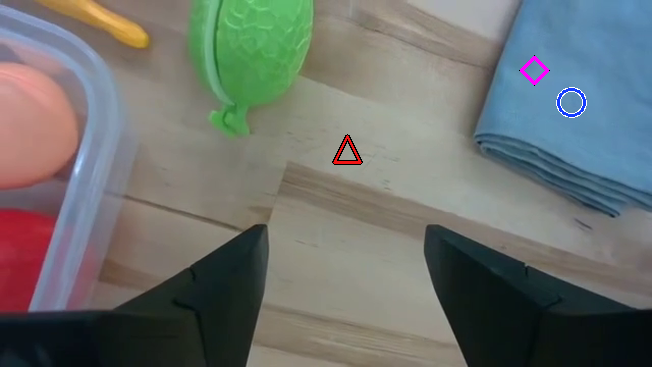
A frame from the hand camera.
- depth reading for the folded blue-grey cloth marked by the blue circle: 18.3 cm
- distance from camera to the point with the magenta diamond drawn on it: 18.0 cm
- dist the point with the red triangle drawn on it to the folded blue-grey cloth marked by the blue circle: 12.8 cm
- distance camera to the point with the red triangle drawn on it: 17.9 cm
